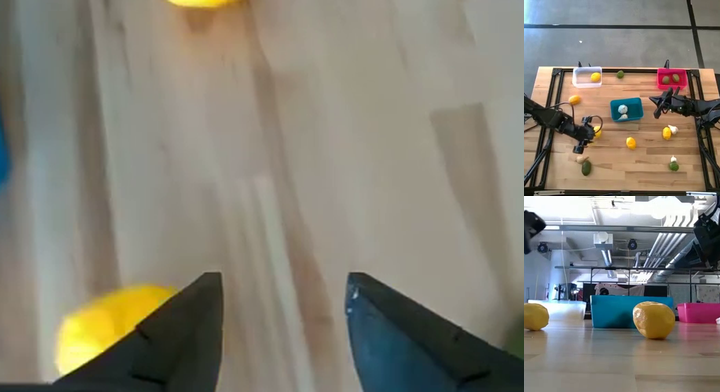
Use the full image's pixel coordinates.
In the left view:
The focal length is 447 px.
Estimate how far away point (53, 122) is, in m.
0.25
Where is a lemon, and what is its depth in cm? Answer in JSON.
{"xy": [112, 328], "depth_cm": 18.1}
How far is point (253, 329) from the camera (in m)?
0.22
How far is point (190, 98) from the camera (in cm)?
25.3
